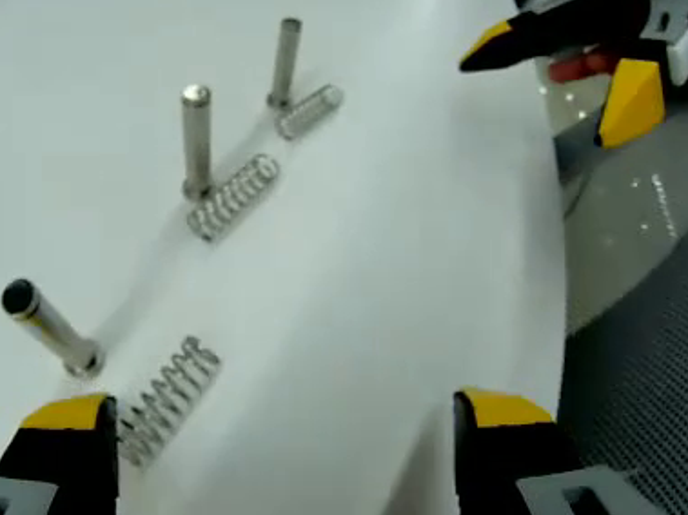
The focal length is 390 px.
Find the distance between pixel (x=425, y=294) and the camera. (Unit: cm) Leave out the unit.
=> 17.9
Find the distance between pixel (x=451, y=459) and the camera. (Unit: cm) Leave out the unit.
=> 14.0
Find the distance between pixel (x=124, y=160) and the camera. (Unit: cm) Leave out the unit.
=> 17.3
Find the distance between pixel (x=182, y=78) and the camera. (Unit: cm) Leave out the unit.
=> 21.9
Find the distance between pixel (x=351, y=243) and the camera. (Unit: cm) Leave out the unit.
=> 18.3
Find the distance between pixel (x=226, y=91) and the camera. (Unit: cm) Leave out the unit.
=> 22.2
